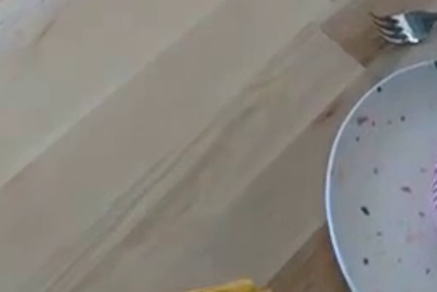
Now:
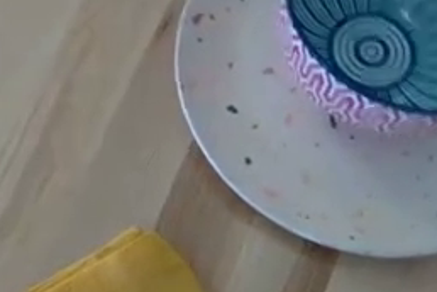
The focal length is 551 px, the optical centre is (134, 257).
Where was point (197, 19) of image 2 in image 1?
[361, 120]
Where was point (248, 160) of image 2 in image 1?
[365, 260]
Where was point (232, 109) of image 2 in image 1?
[365, 210]
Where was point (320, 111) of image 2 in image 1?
out of view
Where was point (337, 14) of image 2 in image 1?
out of view
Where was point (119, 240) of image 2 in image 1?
[236, 287]
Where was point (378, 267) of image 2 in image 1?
out of view
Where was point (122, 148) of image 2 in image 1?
[260, 206]
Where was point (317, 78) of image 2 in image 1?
out of view
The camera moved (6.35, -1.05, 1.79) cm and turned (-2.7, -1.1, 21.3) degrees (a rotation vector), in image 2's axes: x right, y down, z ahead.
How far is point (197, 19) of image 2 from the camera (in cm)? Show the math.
In image 1: (361, 120)
Lens distortion: small
With the camera's turn undone = (361, 120) rotated by (2.7, 1.1, -21.3) degrees = (305, 14)
Shift in x = 305 - 197 = 108 px
Pixels from centre = 305 - 134 = 171 px
Depth = (focal length × move right - pixels from centre × move ahead) / shift = (551 × 6.35 - 171 × 1.79) / 108 = (3498.85 - 306.09) / 108 = 3192.76 / 108 = 29.6 cm
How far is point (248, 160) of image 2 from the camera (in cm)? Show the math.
In image 1: (365, 260)
Lens distortion: small
With the camera's turn undone = (365, 260) rotated by (2.7, 1.1, -21.3) degrees = (359, 147)
Shift in x = 359 - 248 = 111 px
Pixels from centre = 359 - 134 = 225 px
Depth = (focal length × move right - pixels from centre × move ahead) / shift = (551 × 6.35 - 225 × 1.79) / 111 = (3498.85 - 402.75) / 111 = 3096.1 / 111 = 27.9 cm
